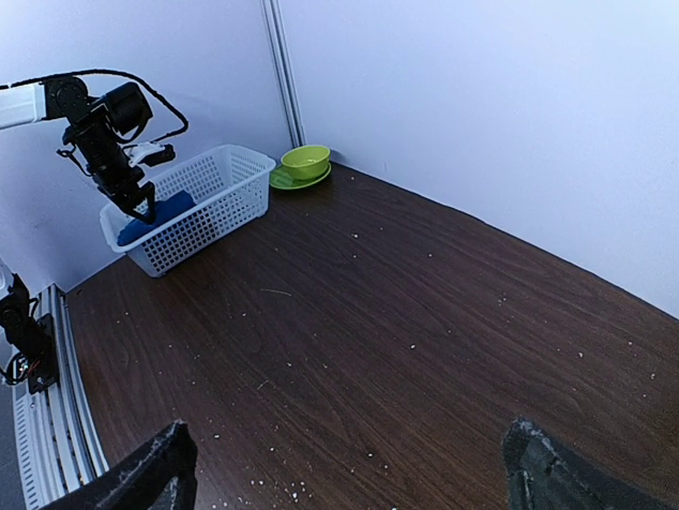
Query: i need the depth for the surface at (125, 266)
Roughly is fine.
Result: 679 millimetres.
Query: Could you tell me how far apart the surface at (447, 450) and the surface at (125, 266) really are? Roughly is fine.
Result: 686 millimetres.
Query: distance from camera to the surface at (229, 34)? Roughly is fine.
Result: 719 millimetres.
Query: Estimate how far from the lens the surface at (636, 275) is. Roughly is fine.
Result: 416 millimetres.
